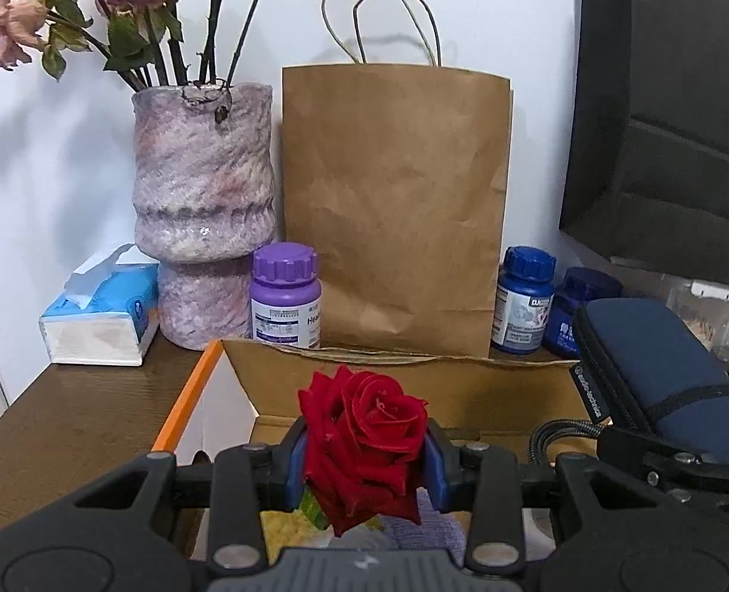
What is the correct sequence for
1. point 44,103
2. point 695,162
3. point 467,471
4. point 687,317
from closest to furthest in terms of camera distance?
point 467,471, point 695,162, point 687,317, point 44,103

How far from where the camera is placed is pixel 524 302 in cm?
40.9

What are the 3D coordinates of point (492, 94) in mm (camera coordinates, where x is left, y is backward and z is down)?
(-107, -337, -172)

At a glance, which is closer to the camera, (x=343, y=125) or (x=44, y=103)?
(x=343, y=125)

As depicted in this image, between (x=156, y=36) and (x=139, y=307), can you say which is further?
(x=139, y=307)

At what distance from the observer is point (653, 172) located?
0.305m

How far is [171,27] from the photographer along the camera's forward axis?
252 mm

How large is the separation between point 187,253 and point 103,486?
28.8 cm

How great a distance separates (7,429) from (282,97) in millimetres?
370

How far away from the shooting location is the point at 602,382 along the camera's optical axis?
0.152 meters

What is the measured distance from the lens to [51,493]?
0.705 ft

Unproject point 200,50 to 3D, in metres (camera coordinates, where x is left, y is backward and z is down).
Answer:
(0.168, -0.381, -0.254)

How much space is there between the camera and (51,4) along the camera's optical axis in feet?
0.720

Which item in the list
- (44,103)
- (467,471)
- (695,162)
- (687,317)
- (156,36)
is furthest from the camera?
(44,103)

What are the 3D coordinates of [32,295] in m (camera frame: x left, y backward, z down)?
(0.481, -0.508, -0.008)

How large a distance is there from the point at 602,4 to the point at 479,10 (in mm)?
123

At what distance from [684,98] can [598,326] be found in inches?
11.22

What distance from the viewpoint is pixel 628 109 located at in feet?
0.954

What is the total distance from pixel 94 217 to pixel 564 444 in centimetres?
54.8

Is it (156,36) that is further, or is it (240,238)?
(240,238)

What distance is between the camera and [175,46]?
0.269 meters

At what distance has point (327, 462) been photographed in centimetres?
12.2

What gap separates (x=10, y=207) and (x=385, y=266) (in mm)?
521
